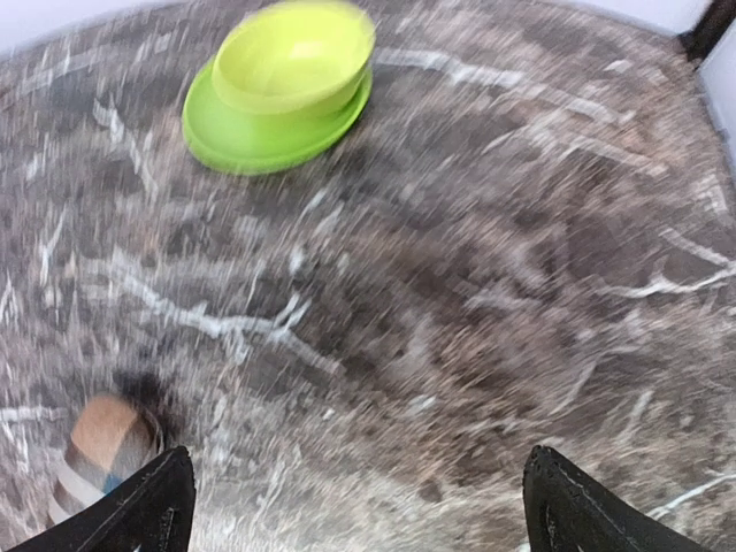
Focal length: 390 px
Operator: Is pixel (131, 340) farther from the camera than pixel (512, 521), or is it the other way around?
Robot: pixel (131, 340)
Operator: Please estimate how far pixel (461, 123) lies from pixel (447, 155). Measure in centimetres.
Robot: about 3.4 cm
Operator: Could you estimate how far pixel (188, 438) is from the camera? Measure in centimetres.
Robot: about 22.7 cm
